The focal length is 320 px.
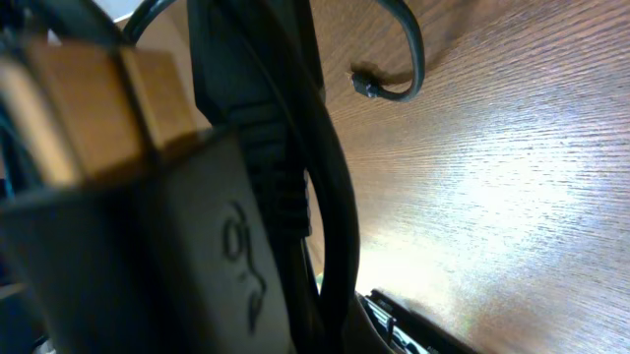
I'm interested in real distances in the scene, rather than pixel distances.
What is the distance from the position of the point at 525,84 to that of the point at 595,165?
45 millimetres

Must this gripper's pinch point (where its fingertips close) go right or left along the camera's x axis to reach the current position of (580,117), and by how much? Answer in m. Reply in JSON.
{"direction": "right", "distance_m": 0.109}

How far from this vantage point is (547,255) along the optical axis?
0.183 metres

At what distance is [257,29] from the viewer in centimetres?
6.1

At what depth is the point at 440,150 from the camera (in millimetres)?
212

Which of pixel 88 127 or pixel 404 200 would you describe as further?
pixel 404 200

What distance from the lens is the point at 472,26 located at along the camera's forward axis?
145 mm

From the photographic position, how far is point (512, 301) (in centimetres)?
23.6

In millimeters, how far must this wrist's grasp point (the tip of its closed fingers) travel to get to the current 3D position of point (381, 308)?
470

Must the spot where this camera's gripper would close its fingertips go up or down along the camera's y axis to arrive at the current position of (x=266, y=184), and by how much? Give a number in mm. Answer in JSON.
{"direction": "up", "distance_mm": 33}

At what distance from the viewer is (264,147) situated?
2.82 inches

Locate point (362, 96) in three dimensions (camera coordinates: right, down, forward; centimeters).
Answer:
(4.0, -6.3, 25.7)

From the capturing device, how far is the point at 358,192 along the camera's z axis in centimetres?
37.4

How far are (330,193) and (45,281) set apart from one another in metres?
0.048

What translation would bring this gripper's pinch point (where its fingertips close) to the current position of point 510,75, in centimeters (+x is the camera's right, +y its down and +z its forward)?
(9.0, -8.0, 4.9)

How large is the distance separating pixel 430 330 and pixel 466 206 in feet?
0.895

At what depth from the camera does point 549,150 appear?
5.80 inches

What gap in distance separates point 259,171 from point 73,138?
3.8 centimetres

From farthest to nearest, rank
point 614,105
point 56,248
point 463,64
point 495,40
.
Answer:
point 463,64 > point 495,40 > point 614,105 > point 56,248

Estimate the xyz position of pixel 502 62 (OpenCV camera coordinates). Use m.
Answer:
(0.086, -0.051, 0.143)

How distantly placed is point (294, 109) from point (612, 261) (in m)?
0.178

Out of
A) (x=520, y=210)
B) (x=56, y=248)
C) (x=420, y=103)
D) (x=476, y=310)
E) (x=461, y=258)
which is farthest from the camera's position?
(x=476, y=310)

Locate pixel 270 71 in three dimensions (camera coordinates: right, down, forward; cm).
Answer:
(-0.8, -2.1, 6.3)

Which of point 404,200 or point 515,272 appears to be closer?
point 515,272

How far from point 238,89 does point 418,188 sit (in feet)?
0.716

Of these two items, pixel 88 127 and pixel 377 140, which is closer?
pixel 88 127

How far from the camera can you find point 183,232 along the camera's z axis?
4.0 centimetres
